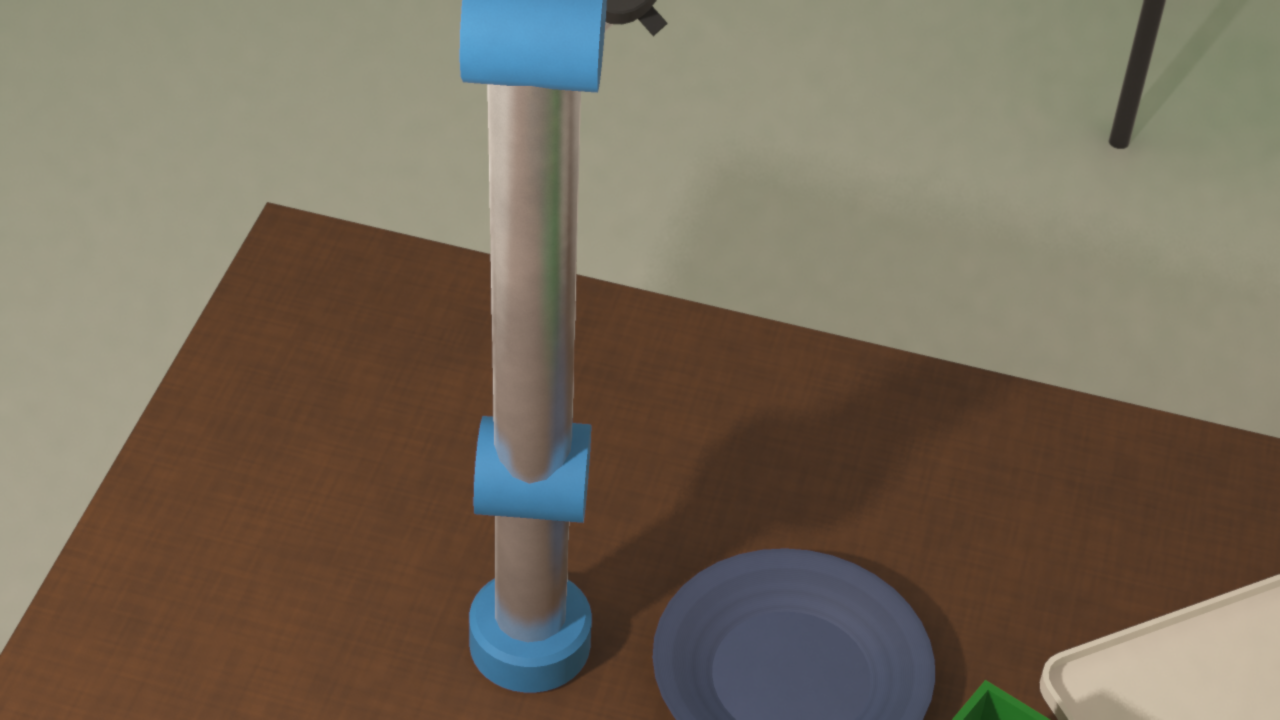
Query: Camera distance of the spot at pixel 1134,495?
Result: 1.63 m
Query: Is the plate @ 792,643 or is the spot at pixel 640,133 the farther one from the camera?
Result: the spot at pixel 640,133
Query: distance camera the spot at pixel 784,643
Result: 1.53 m
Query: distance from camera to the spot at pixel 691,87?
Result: 3.23 m
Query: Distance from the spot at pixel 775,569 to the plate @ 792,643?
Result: 0.05 m
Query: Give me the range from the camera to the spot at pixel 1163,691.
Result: 1.52 m
